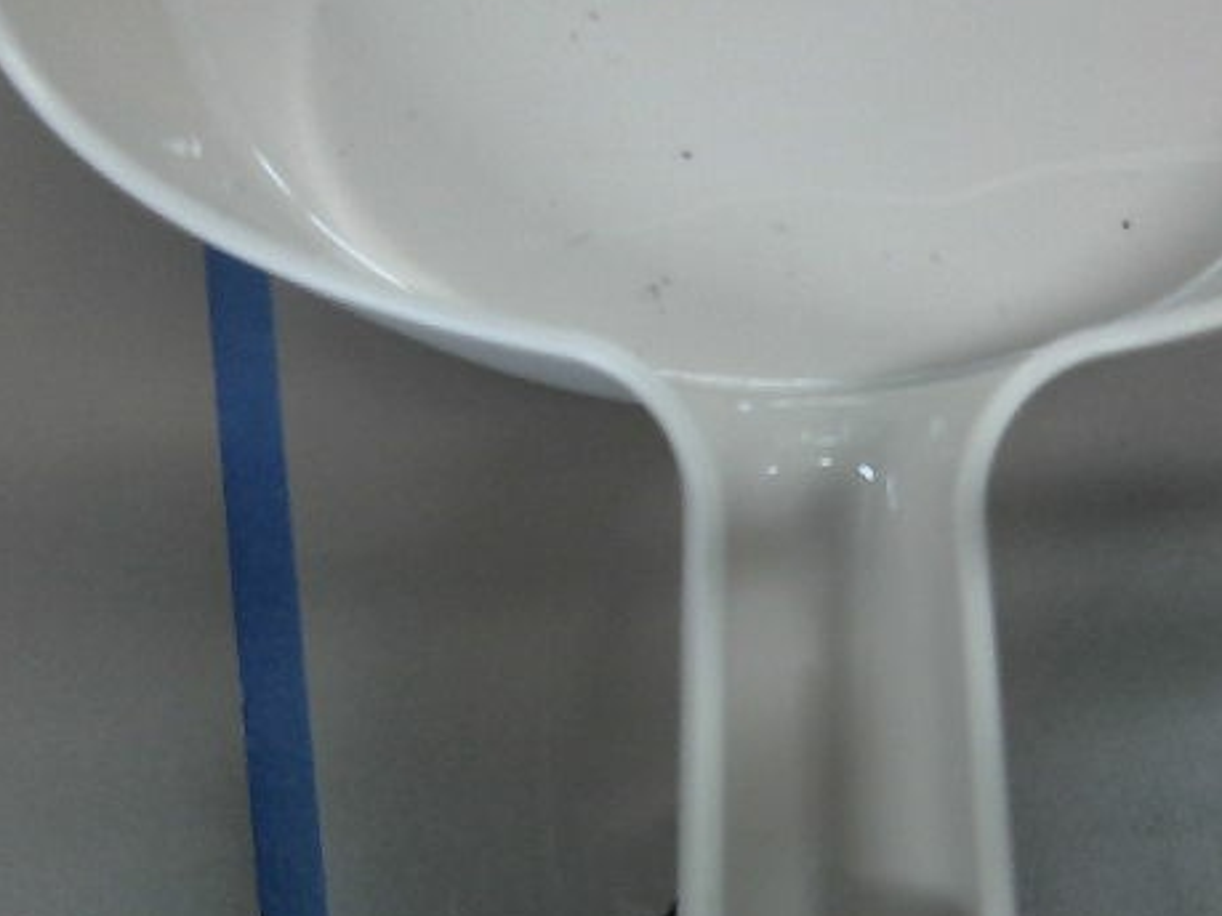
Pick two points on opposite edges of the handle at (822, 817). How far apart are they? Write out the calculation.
Physical size ~ 3.4 cm
Opposite edges: (682, 822), (1001, 812)
Apparent size = sqrt((1001 - 682)**2 + (822 - 812)**2) = 319 px
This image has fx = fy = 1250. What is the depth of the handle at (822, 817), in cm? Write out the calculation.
Depth = focal length * physical size / apparent size = 1250 * 3.4 / 319 = 13.3 cm
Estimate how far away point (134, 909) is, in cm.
18.1
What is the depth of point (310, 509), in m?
0.19
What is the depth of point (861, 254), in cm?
19.0
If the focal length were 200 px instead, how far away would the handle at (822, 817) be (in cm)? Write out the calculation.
Depth = focal length * physical size / apparent size = 200 * 3.4 / 319 = 2.1 cm
